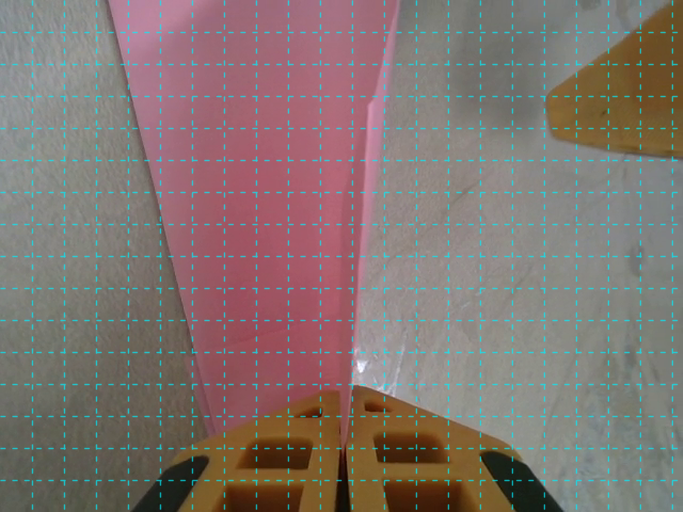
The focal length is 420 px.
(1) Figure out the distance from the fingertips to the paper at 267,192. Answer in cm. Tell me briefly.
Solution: Distance is 5.7 cm.
